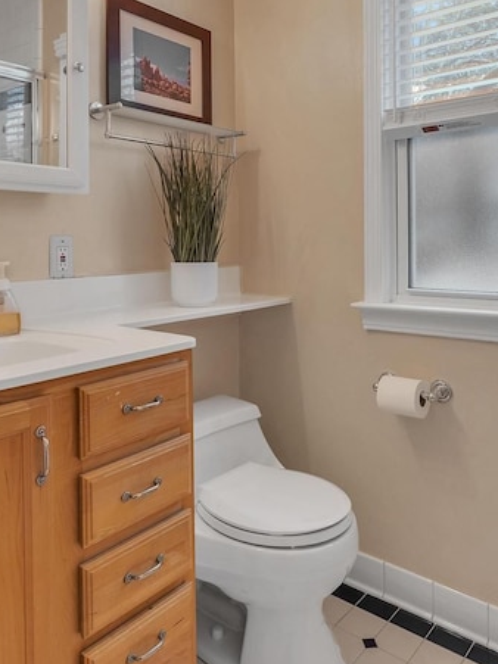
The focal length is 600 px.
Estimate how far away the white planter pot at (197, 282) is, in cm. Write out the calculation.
Edge pixels: (170, 285), (218, 285)
True size ≈ 15.3 cm
Size in the image = 218 - 170 = 48 px
Distance = focal length · true size / size in the image = 600 · 15.3 / 48 = 191.2 cm
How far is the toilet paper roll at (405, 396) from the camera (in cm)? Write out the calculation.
Edge pixels: (375, 403), (430, 403)
True size ≈ 16.0 cm
Size in the image = 430 - 375 = 55 px
Distance = focal length · true size / size in the image = 600 · 16.0 / 55 = 174.5 cm
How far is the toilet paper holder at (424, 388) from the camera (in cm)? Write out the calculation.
Edge pixels: (372, 387), (453, 393)
True size ≈ 23.7 cm
Size in the image = √((453 - 372)² + (393 - 387)²) = 81 px
Distance = focal length · true size / size in the image = 600 · 23.7 / 81 = 175.6 cm
